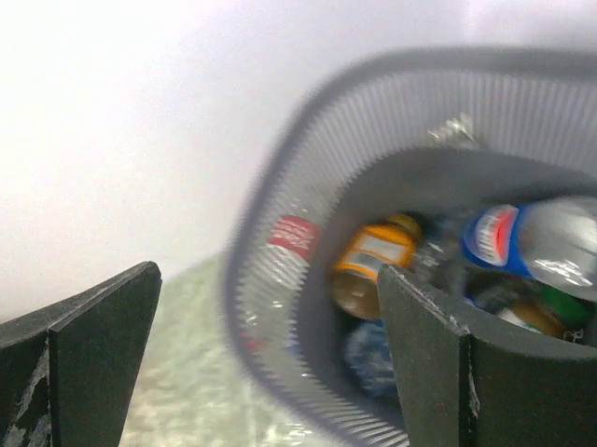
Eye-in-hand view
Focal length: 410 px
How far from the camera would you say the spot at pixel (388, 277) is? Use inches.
5.4
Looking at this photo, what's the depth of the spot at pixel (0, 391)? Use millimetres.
65
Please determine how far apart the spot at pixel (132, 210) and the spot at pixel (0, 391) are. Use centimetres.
47.4
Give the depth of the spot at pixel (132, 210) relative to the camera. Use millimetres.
508
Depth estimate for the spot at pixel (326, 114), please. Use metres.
0.298
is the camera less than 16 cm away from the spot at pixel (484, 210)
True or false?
false
